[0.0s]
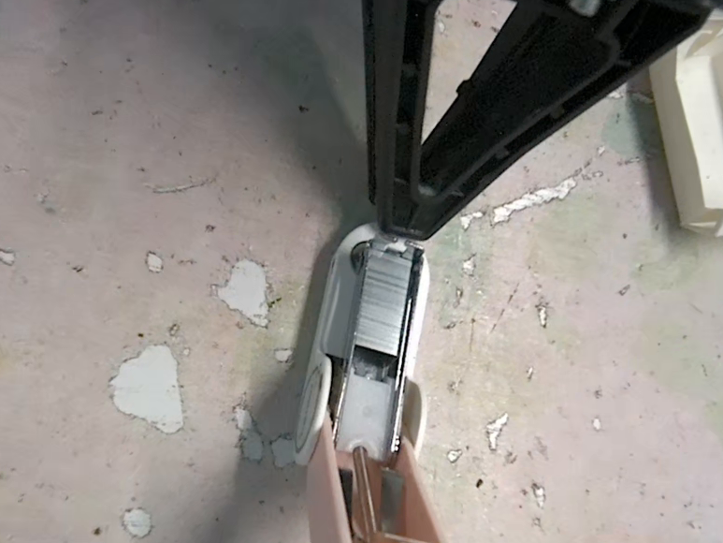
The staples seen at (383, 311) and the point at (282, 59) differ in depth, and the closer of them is the staples seen at (383, 311).
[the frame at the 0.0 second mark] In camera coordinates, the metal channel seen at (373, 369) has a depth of one hundred sixty-one millimetres.
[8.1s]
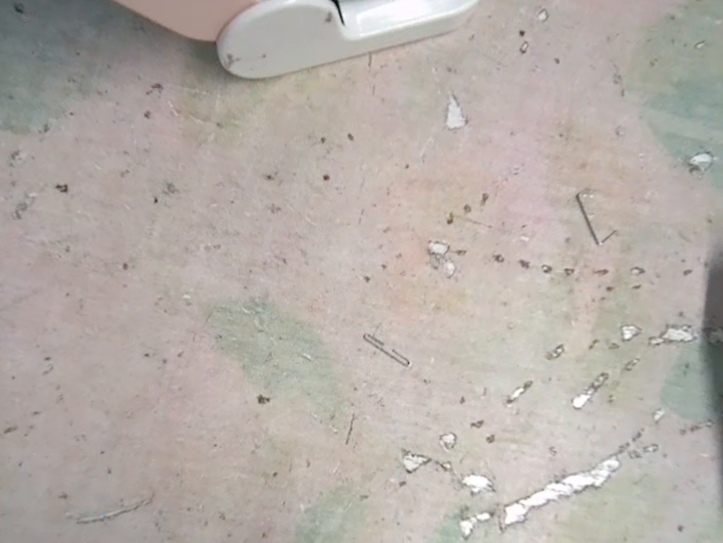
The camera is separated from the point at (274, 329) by one hundred forty-three millimetres.
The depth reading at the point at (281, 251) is one hundred forty-six millimetres.
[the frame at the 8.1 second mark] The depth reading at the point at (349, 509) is one hundred thirty-nine millimetres.
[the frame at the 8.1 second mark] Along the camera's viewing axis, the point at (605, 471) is one hundred fifty-one millimetres out.
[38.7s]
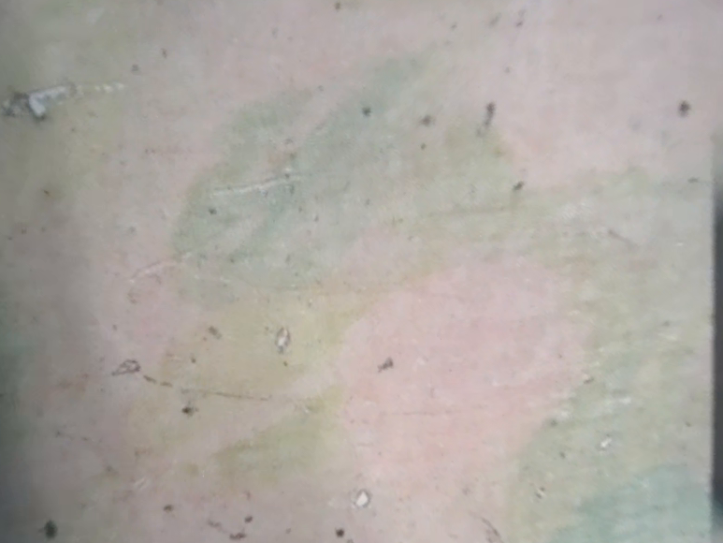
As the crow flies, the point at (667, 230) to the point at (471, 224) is thirty millimetres.
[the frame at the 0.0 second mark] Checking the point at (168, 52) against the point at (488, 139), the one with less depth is the point at (488, 139).
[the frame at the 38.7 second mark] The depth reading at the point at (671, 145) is one hundred millimetres.
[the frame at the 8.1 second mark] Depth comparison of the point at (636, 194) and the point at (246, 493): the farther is the point at (636, 194).
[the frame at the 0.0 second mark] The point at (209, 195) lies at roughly one hundred seventy-four millimetres from the camera.
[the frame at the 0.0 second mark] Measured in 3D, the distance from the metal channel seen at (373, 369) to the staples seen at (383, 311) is fourteen millimetres.
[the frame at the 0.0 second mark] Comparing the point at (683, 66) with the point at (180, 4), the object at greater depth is the point at (683, 66).
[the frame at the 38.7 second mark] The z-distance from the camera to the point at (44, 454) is ninety-two millimetres.
